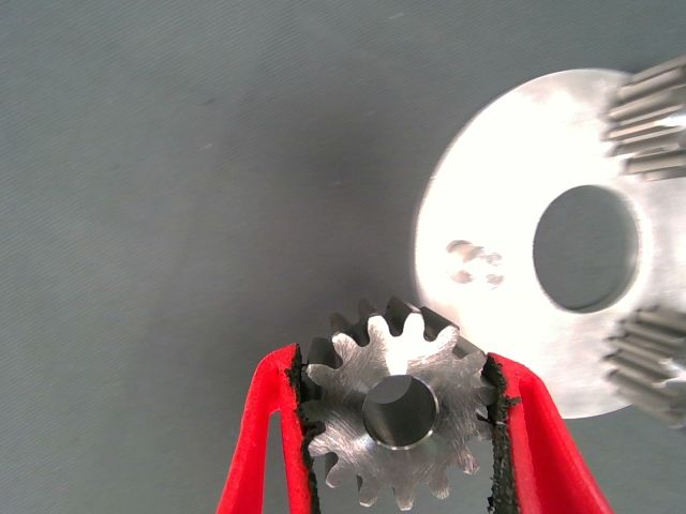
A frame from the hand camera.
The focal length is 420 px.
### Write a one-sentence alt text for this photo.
A red two-fingered gripper holds a small metal gear beside a round silver plate with more gears on a dark grey surface.

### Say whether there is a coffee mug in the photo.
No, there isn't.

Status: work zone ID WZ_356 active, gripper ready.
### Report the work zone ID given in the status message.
WZ_356

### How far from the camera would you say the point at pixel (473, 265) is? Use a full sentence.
The point at pixel (473, 265) appears at a camera distance of 15.3cm.

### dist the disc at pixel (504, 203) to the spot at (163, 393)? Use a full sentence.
The vector from the disc at pixel (504, 203) to the spot at (163, 393) has a length of 14.1cm.

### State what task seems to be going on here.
Assembling gears

